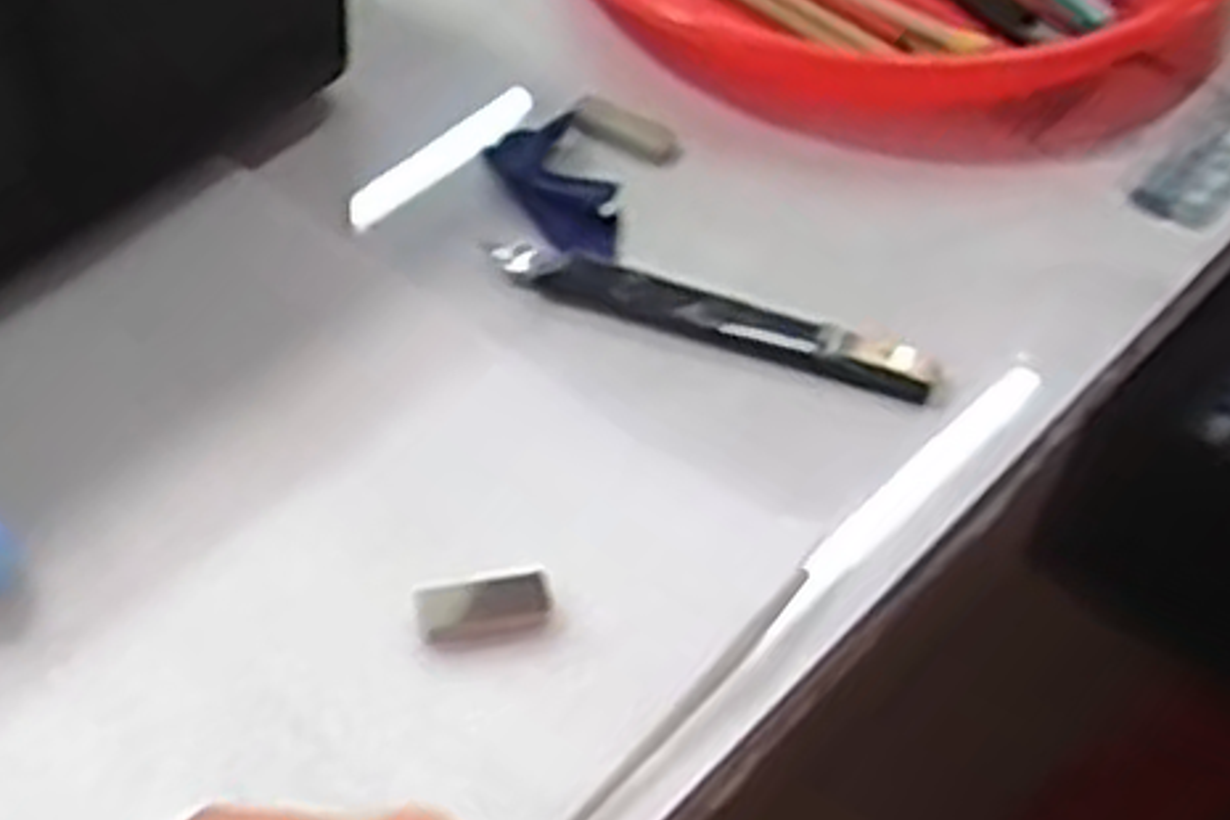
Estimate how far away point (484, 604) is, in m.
0.43
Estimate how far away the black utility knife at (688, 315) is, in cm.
49.8
